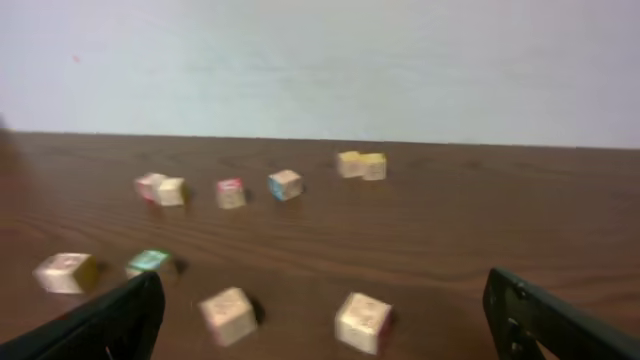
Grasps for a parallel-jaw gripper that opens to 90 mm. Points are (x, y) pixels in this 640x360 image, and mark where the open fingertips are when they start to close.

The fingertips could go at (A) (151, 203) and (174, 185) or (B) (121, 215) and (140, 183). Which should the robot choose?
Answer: A

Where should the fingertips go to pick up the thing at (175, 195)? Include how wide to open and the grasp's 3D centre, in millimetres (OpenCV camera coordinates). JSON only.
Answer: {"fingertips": [[158, 213], [193, 183]], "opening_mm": 80, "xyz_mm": [-204, 27, 472]}

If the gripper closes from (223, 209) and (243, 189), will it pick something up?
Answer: Yes

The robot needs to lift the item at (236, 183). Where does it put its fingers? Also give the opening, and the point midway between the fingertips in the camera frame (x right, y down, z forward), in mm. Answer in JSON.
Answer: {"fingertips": [[210, 207], [255, 192]], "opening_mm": 66, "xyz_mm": [-117, 30, 455]}

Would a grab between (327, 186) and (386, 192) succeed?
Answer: No

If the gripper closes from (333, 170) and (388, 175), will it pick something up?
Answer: Yes

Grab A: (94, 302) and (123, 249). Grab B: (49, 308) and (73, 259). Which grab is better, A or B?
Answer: B

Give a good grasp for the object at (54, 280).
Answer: [[40, 290], [103, 265]]

